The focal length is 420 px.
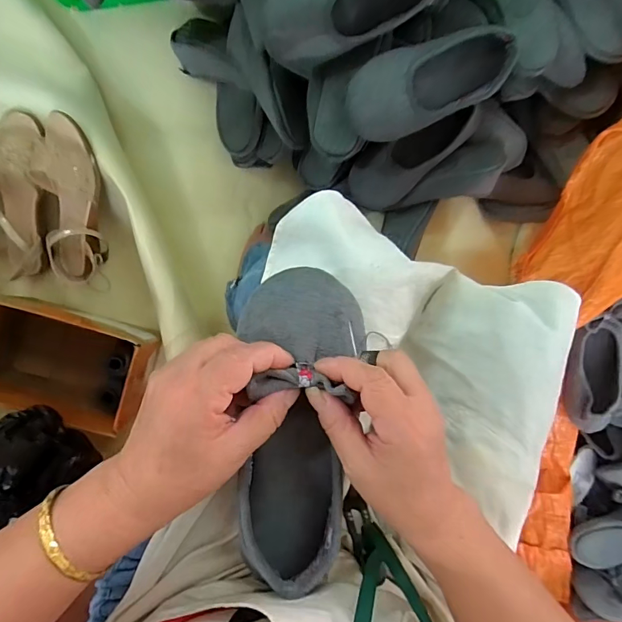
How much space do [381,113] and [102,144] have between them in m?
0.42

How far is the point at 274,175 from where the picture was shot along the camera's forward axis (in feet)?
2.52

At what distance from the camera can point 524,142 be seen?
0.71 metres

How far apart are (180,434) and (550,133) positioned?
80.3cm

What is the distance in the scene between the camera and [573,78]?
62.2 centimetres

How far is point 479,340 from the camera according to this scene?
385 mm

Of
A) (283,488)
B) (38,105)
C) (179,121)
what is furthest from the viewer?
(179,121)

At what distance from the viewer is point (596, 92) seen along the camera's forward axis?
672 millimetres

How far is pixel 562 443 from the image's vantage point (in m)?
0.73

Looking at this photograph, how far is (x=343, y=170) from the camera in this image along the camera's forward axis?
2.276ft

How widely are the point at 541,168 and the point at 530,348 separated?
0.56 m

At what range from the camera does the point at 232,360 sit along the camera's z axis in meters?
0.25

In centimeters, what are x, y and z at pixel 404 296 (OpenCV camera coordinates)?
(8.3, -1.3, 38.0)

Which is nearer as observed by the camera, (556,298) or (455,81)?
(556,298)

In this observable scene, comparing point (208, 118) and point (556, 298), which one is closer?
point (556, 298)

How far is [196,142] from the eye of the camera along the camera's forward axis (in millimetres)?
740

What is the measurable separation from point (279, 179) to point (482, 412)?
55.7 centimetres

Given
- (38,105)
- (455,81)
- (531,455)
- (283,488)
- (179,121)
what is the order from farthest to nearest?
1. (179,121)
2. (38,105)
3. (455,81)
4. (531,455)
5. (283,488)

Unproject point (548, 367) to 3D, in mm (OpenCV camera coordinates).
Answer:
(207, 50, 370)

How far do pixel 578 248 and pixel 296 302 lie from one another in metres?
0.51

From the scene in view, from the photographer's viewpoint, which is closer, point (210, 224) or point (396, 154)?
point (396, 154)

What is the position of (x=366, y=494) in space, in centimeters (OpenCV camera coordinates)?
(3.6, 11.7, 27.2)

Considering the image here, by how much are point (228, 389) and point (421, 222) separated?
23.38 inches
